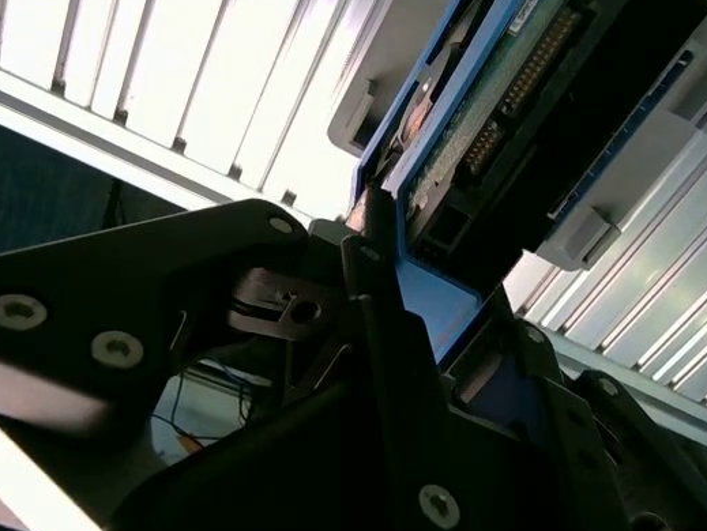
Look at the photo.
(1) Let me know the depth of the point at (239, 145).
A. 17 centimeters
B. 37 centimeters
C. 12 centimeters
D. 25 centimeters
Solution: B
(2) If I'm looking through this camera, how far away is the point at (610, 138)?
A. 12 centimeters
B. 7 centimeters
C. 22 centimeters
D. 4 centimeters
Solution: A
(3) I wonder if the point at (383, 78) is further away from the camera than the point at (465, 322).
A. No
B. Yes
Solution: B
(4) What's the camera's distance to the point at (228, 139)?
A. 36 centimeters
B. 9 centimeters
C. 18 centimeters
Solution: A
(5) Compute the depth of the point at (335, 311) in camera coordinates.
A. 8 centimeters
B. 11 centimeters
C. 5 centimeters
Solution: B
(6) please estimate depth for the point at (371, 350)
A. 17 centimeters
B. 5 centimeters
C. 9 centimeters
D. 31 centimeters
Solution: C
